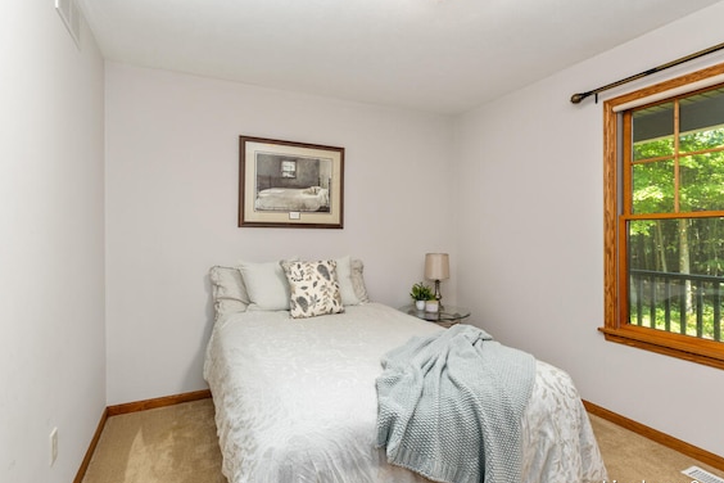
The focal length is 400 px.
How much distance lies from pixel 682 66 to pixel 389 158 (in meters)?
2.19

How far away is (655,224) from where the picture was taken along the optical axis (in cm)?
259

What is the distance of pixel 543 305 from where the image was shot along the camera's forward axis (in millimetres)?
3200

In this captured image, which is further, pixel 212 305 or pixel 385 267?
pixel 385 267

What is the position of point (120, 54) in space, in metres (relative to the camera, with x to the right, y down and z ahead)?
(-1.65, -1.27, 2.70)

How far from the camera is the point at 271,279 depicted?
2992 mm

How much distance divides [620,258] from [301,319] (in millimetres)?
2202

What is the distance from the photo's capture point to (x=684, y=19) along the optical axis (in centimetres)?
230

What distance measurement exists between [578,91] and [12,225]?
3.29m

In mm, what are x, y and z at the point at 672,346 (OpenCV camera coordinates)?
(1821, 614, 2377)

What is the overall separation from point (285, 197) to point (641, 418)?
294 cm

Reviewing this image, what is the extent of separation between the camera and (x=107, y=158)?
2.79m

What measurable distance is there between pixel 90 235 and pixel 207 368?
1.10 m

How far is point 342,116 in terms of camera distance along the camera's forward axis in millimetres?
3595

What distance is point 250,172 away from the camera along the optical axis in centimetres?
321

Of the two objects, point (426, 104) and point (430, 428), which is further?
point (426, 104)

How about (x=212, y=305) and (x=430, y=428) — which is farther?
(x=212, y=305)

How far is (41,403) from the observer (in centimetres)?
150

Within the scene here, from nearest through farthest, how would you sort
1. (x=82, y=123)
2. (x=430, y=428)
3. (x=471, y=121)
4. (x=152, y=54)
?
(x=430, y=428)
(x=82, y=123)
(x=152, y=54)
(x=471, y=121)

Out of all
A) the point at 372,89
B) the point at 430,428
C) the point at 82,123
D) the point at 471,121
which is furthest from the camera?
the point at 471,121

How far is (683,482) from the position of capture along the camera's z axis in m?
2.06

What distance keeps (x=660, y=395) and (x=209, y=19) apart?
3.47m

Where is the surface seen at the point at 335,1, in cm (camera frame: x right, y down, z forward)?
(-14, -126, 210)
